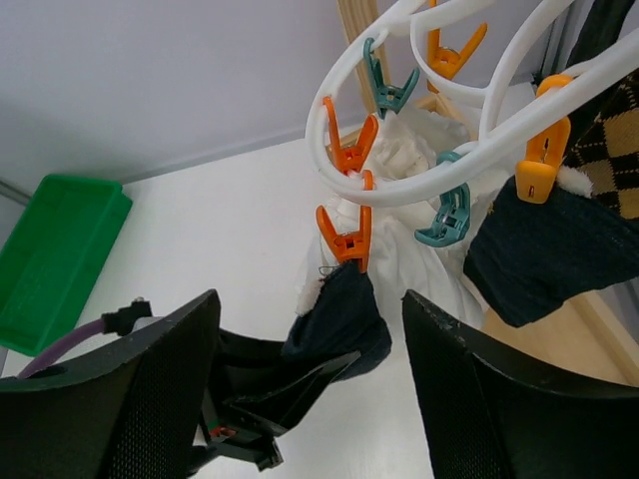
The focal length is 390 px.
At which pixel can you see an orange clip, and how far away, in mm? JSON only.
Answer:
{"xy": [347, 239], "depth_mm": 207}

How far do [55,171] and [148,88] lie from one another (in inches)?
14.75

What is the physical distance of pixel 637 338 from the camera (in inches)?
19.64

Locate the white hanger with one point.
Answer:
(419, 190)

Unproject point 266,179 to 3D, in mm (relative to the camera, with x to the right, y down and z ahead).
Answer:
(-106, -127, 782)

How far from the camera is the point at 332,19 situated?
0.59 m

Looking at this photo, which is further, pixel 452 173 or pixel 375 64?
pixel 375 64

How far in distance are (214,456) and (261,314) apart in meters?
0.42

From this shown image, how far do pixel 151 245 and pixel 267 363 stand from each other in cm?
63.6

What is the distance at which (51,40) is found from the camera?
0.60 meters

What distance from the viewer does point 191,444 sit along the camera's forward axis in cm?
11.7

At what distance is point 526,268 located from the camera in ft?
0.80

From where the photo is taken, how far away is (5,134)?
77.3 centimetres

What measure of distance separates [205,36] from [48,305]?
0.64 m

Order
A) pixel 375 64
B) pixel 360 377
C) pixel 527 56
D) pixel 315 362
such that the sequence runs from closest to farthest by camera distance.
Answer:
pixel 375 64 → pixel 315 362 → pixel 360 377 → pixel 527 56

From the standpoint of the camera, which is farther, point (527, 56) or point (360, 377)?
point (527, 56)

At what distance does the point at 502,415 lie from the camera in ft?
0.23

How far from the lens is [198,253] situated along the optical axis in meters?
0.76

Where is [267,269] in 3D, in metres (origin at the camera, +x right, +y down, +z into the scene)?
(-0.093, 0.048, 0.697)
